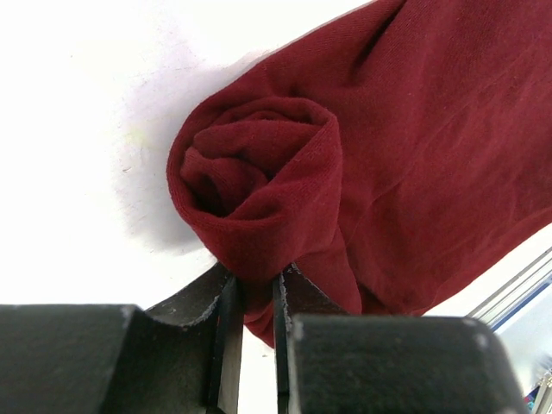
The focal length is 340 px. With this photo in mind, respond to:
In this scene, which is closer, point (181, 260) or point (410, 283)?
point (181, 260)

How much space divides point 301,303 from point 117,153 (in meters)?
0.083

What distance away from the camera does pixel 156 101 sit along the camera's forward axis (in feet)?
0.378

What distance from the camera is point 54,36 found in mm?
95

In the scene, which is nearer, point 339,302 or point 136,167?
point 136,167

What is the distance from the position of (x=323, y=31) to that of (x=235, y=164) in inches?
2.39

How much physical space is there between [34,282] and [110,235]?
0.033 meters

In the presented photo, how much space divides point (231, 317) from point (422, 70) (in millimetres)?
129

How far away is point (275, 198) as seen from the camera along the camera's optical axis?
4.29 inches

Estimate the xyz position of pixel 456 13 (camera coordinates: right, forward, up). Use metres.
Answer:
(0.077, 0.142, 0.083)

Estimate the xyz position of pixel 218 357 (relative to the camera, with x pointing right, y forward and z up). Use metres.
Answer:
(-0.012, 0.072, -0.032)

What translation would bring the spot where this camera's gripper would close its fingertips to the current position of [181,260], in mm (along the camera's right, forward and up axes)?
(-36, 3, -5)

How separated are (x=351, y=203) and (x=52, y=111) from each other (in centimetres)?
12.6

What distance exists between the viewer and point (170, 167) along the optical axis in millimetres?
121

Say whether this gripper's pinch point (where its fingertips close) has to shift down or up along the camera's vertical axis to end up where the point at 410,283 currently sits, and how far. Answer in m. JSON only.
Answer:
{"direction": "down", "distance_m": 0.034}

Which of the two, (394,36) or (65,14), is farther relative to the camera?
(394,36)

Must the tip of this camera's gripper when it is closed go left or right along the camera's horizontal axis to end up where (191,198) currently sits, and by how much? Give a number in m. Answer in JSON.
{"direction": "left", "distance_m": 0.023}

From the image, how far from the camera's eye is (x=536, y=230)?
0.284m

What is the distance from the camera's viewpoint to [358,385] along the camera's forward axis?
0.030 metres

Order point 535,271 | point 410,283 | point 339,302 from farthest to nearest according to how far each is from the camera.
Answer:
point 535,271 → point 410,283 → point 339,302

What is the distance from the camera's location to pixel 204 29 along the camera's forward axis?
0.111m

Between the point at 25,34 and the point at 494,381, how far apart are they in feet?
0.412

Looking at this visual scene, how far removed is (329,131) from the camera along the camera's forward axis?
0.396 feet

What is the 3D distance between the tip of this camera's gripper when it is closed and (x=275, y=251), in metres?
0.040

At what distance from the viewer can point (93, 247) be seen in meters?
0.131

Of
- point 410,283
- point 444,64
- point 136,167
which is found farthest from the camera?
point 410,283

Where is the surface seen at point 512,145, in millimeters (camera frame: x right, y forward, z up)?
(152, 214, 41)
